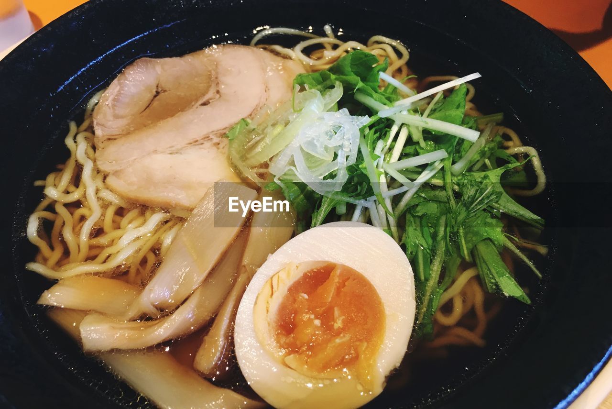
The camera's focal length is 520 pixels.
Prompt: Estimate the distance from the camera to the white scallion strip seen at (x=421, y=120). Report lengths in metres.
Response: 0.169 m

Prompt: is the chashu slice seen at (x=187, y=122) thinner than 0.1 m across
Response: yes

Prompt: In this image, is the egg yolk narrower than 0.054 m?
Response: yes

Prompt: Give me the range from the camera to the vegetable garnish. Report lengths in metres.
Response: 0.165 m

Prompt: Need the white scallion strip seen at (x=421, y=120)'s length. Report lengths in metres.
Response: 0.042 m

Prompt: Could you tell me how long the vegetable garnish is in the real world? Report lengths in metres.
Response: 0.098 m

